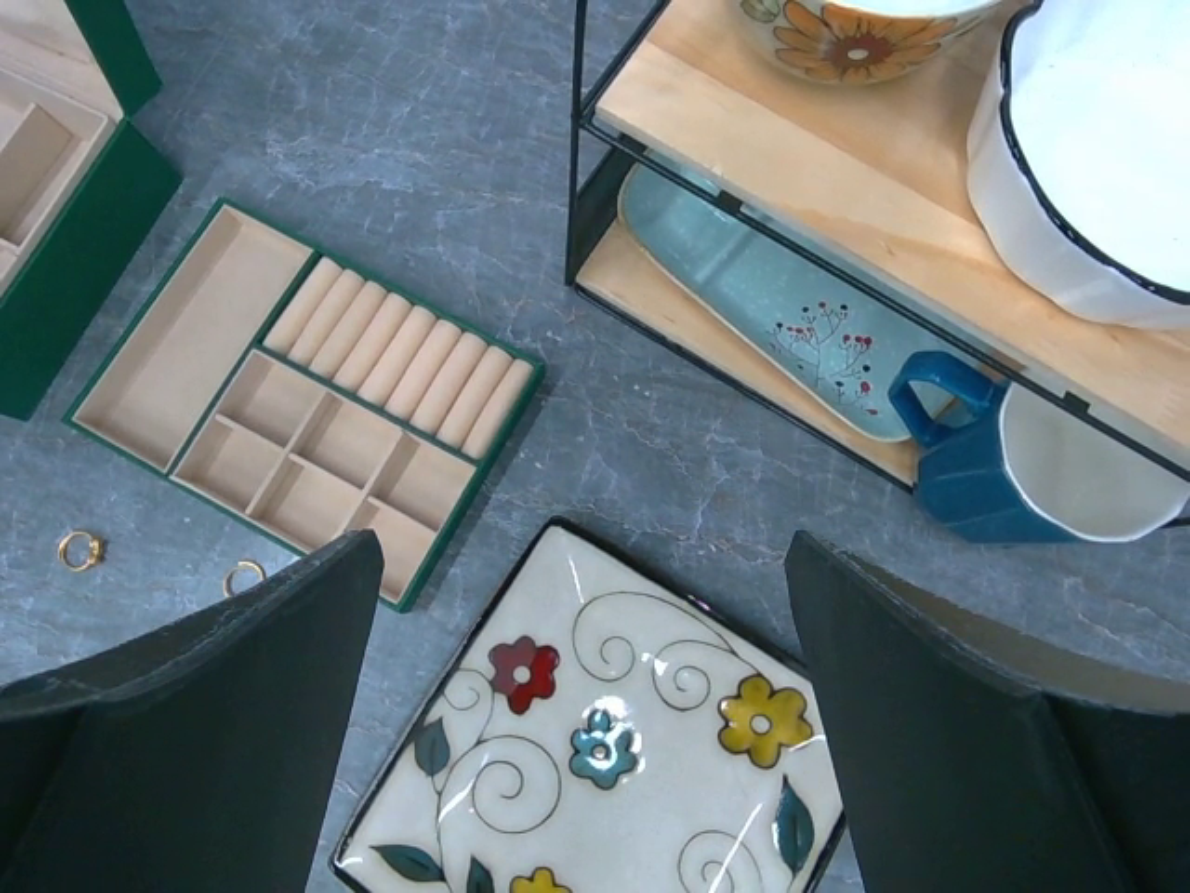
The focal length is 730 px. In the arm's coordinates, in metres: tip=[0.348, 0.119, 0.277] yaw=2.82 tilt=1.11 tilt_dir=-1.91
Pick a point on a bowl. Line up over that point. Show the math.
Bowl: at (869, 41)
Going straight down, the gripper lands at: (570, 597)
Gap right in the picture ~ 0.093 m
Gap up in the picture ~ 0.165 m
Picture right, in the arm's axes = (cos(yaw), sin(yaw)) = (cos(2.82), sin(2.82)) = (-0.949, 0.316)
Picture up, in the arm's axes = (-sin(yaw), cos(yaw)) = (-0.316, -0.949)
Move = gap right * picture right + gap up * picture up = 0.093 * (-0.949, 0.316) + 0.165 * (-0.316, -0.949) = (-0.140, -0.127) m
Target = tip + move = (0.348, 0.119) + (-0.140, -0.127) = (0.208, -0.008) m
Distance to move = sqrt((-0.140)**2 + (-0.127)**2) = 0.189 m
Lined up before the move (within 0.02 m)? 0.189 >= 0.02, so no
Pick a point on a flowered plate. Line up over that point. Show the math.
Flowered plate: at (605, 745)
Going straight down, the gripper lands at: (570, 597)
Gap right in the picture ~ 0.018 m
Gap up in the picture ~ -0.075 m
Picture right, in the arm's axes = (cos(yaw), sin(yaw)) = (cos(2.82), sin(2.82)) = (-0.949, 0.316)
Picture up, in the arm's axes = (-sin(yaw), cos(yaw)) = (-0.316, -0.949)
Move = gap right * picture right + gap up * picture up = 0.018 * (-0.949, 0.316) + (-0.075) * (-0.316, -0.949) = (0.007, 0.077) m
Target = tip + move = (0.348, 0.119) + (0.007, 0.077) = (0.355, 0.196) m
Distance to move = sqrt(0.007**2 + 0.077**2) = 0.077 m
Lined up before the move (within 0.02 m)? 0.077 >= 0.02, so no
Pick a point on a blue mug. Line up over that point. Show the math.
Blue mug: at (1010, 469)
Going straight down, the gripper lands at: (570, 597)
Gap right in the picture ~ 0.179 m
Gap up in the picture ~ 0.046 m
Picture right, in the arm's axes = (cos(yaw), sin(yaw)) = (cos(2.82), sin(2.82)) = (-0.949, 0.316)
Picture up, in the arm's axes = (-sin(yaw), cos(yaw)) = (-0.316, -0.949)
Move = gap right * picture right + gap up * picture up = 0.179 * (-0.949, 0.316) + 0.046 * (-0.316, -0.949) = (-0.184, 0.013) m
Target = tip + move = (0.348, 0.119) + (-0.184, 0.013) = (0.164, 0.132) m
Distance to move = sqrt((-0.184)**2 + 0.013**2) = 0.184 m
Lined up before the move (within 0.02 m)? 0.184 >= 0.02, so no
